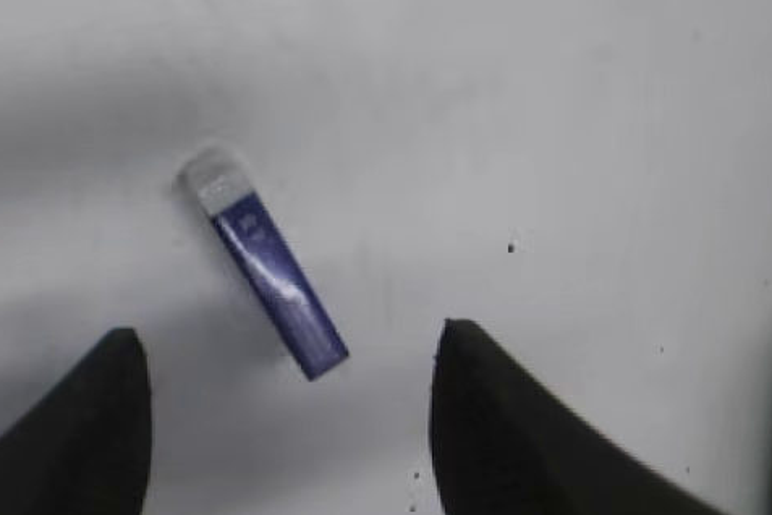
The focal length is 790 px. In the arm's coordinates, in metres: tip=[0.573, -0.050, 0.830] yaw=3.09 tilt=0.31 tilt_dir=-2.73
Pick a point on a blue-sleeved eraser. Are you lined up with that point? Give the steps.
Blue-sleeved eraser: at (264, 266)
Spot straight below the gripper: (219, 264)
Offset right in the picture: about 0.007 m
Offset up in the picture: about 0.004 m
Picture right, in the arm's axes = (cos(yaw), sin(yaw)) = (cos(3.09), sin(3.09)) = (-0.999, 0.052)
Picture up, in the arm's axes = (-sin(yaw), cos(yaw)) = (-0.052, -0.999)
Move = offset right * picture right + offset up * picture up = 0.007 * (-0.999, 0.052) + 0.004 * (-0.052, -0.999) = (-0.007, -0.004) m
New position = tip + move = (0.573, -0.050) + (-0.007, -0.004) = (0.566, -0.054) m
Distance to move = sqrt((-0.007)^2 + (-0.004)^2) = 0.008 m
Lined up (within 0.02 m)? 0.008 < 0.02, so yes
